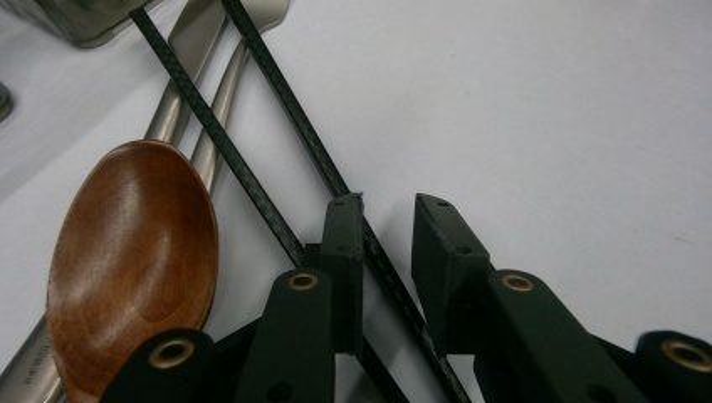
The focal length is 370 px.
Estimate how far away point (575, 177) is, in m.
0.132
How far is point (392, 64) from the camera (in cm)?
15.5
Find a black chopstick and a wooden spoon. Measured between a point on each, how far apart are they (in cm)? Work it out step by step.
Black chopstick: pixel (395, 281), depth: about 9.5 cm
Wooden spoon: pixel (130, 252), depth: about 9.8 cm
Gap across the image: about 7.1 cm
Depth gap = 9.8 - 9.5 = 0.3 cm
Total distance = sqrt(gap across the image^2 + depth gap^2) = sqrt(7.1^2 + 0.3^2) = 7.1 cm
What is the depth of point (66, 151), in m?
0.132
